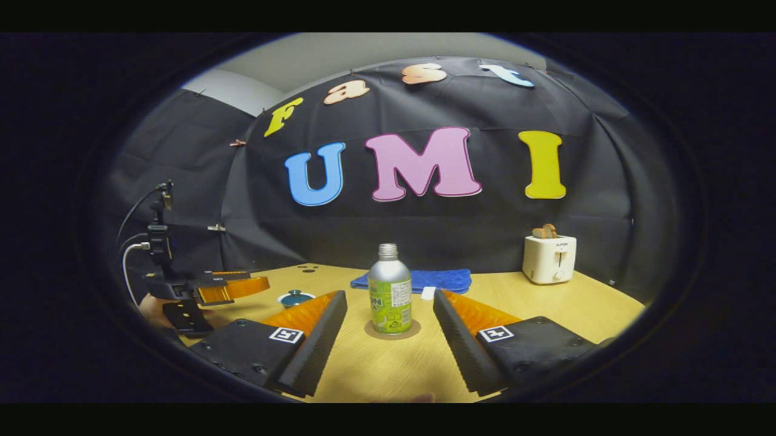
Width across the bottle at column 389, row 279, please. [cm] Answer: Looks like 6.2 centimeters.
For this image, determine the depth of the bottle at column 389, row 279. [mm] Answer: The depth is 254 millimeters.
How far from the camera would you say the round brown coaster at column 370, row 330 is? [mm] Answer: 286 millimeters, roughly.
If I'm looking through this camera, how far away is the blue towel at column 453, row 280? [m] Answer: About 0.494 meters from the camera.
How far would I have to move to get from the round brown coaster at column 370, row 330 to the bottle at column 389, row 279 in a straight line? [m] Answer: Close to 0.135 meters.
